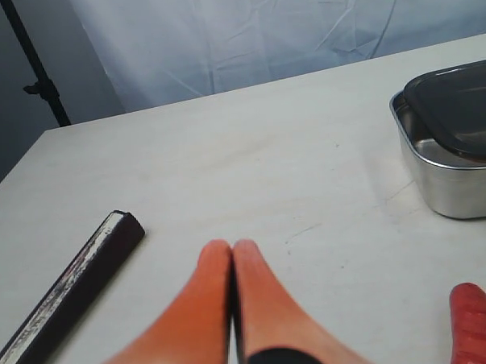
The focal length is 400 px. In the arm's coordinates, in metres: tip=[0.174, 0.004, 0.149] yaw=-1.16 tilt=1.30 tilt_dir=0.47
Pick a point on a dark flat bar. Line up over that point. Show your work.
Dark flat bar: pixel (68, 296)
Where the gripper would land: below the image
Offset right in the image ≈ -0.176 m
Offset up in the image ≈ 0.134 m
Image right, in the arm's axes = (cos(yaw), sin(yaw)) = (cos(-1.16), sin(-1.16)) = (0.399, -0.917)
Image up, in the arm's axes = (-sin(yaw), cos(yaw)) = (0.917, 0.399)
Move = offset right × image right + offset up × image up = -0.176 × (0.399, -0.917) + 0.134 × (0.917, 0.399) = (0.053, 0.215) m
Goal = tip + move = (0.174, 0.004) + (0.053, 0.215) = (0.227, 0.219) m
Length of the move = √(0.053² + 0.215²) = 0.221 m
Lined up before moving (within 0.02 m)? 0.221 ≥ 0.02, so no
